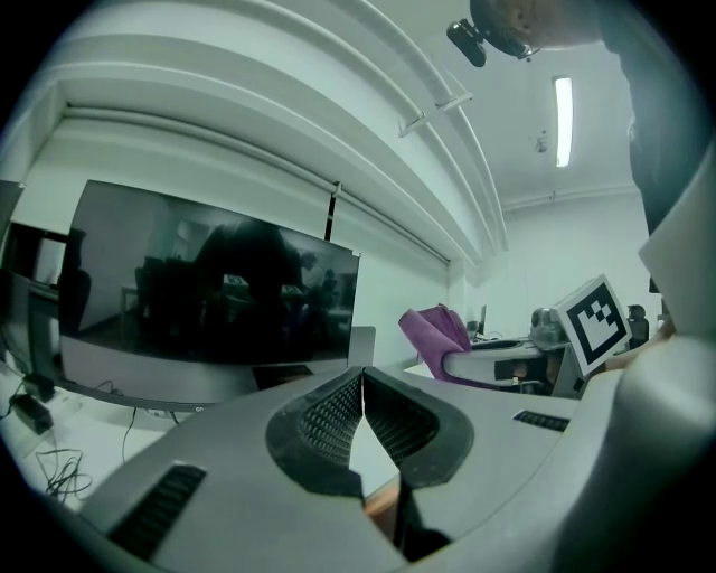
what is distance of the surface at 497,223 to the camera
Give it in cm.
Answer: 136.4 cm
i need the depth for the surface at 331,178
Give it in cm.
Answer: 85.5 cm
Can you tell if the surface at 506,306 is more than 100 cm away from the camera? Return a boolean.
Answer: true
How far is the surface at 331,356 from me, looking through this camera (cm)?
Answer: 37.1 cm
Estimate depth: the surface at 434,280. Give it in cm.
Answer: 176.1 cm
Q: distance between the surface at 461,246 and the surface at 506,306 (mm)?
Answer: 1271 mm
